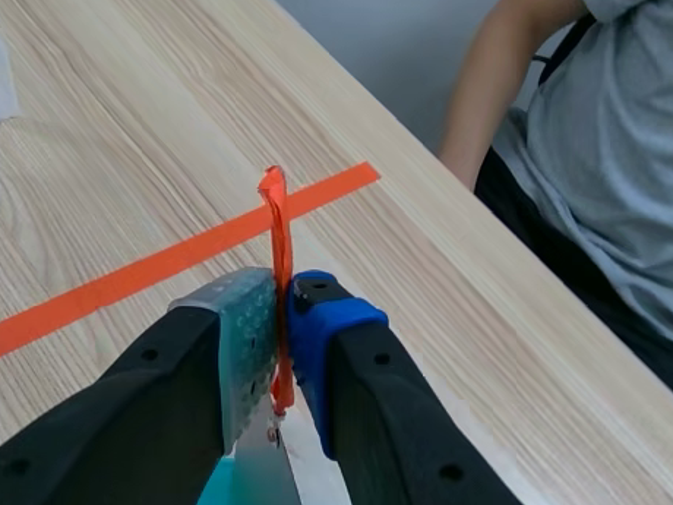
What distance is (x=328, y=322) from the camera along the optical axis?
0.102 meters

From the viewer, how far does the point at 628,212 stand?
0.634 metres

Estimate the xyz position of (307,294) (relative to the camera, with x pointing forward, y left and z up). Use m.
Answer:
(0.114, 0.006, -0.008)

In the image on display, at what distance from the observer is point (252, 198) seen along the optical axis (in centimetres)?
41.8

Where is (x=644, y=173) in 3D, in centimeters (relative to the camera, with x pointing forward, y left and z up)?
(61.2, -33.0, 8.4)

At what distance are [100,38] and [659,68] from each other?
0.532 metres

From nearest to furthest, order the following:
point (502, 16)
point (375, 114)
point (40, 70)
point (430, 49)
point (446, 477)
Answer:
point (446, 477), point (40, 70), point (375, 114), point (502, 16), point (430, 49)

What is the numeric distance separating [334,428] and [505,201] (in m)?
0.662

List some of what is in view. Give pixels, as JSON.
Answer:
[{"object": "metal strip", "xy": [259, 486]}]

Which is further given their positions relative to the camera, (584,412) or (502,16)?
(502,16)

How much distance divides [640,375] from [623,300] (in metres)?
0.267

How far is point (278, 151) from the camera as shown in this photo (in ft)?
1.486

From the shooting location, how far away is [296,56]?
1.740ft

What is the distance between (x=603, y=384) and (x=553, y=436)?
2.65 inches

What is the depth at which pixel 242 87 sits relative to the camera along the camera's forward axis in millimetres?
486

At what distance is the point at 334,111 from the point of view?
1.637 feet

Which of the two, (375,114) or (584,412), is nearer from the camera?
(584,412)

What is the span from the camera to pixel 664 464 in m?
0.379
